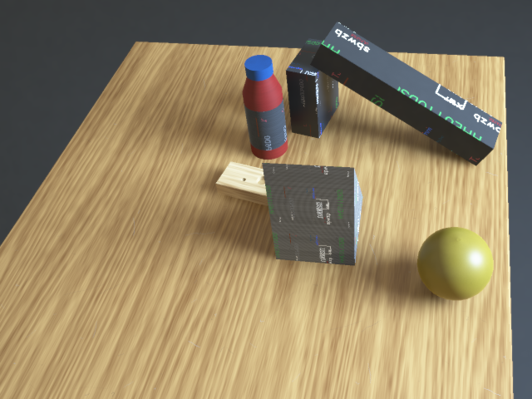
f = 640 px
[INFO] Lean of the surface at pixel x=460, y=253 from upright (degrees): 66 deg
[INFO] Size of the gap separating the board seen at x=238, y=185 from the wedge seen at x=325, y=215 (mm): 15 millimeters
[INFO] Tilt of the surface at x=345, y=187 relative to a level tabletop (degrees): 90 deg
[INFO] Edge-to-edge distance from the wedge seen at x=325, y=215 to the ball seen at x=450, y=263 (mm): 60 millimeters
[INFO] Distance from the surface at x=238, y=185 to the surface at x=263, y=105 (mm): 92 millimeters
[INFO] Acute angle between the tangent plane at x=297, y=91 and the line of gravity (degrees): 0 deg
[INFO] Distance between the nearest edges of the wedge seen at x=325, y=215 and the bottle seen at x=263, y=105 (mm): 61 millimeters
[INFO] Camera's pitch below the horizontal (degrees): 46 deg
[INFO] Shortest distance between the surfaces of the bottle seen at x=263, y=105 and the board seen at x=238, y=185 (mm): 30 millimeters
